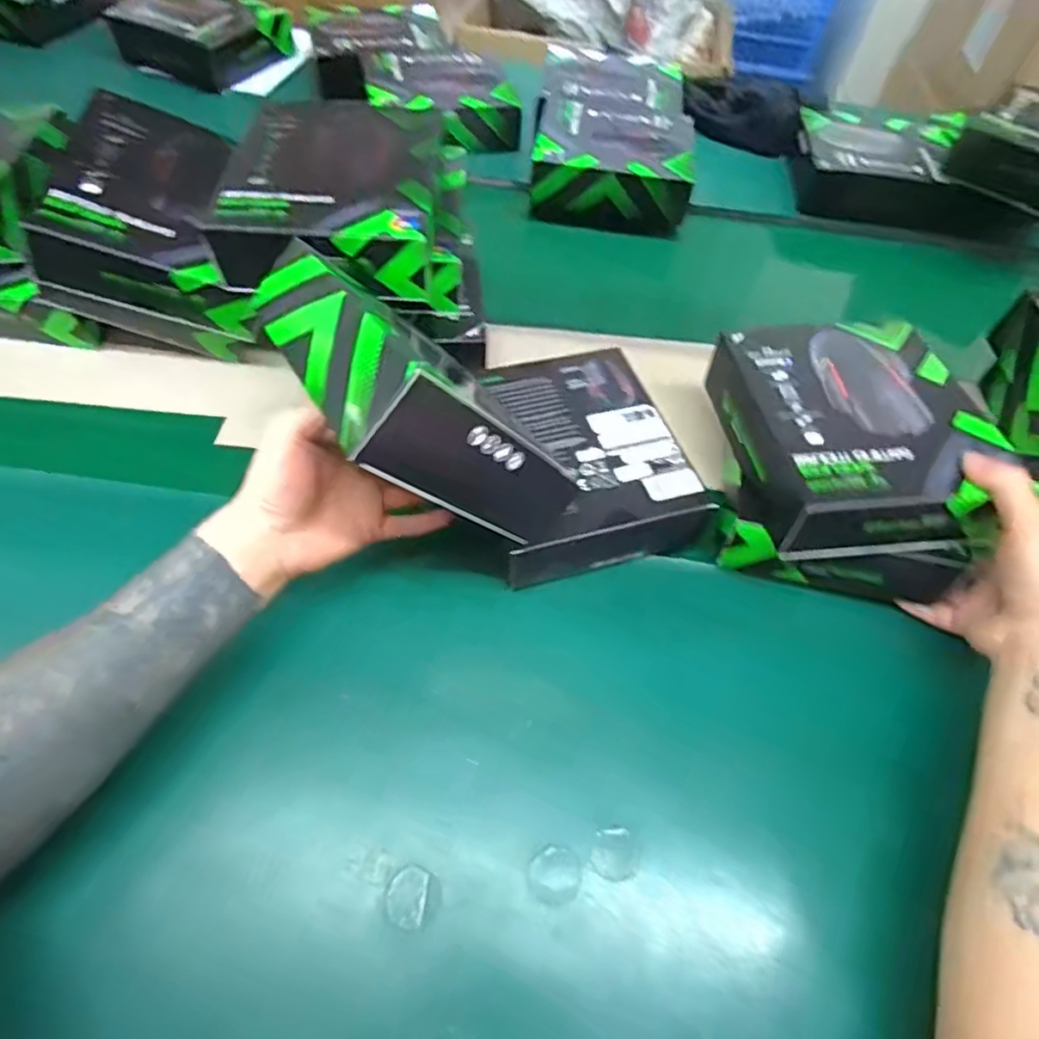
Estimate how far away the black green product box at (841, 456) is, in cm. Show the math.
Edges: (727, 441), (1008, 443)
True size ≈ 20.4 cm
Size in the image = √((1008 - 727)² + (443 - 441)²) = 281 px
Focal length ≈ 620 px
Depth = focal length · true size / size in the image = 620 · 20.4 / 281 = 45.0 cm
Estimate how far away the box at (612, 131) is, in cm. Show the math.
Edges: (612, 52), (612, 231)
True size ≈ 22.9 cm
Size in the image = 231 - 52 = 179 px
Depth = focal length · true size / size in the image = 620 · 22.9 / 179 = 79.3 cm
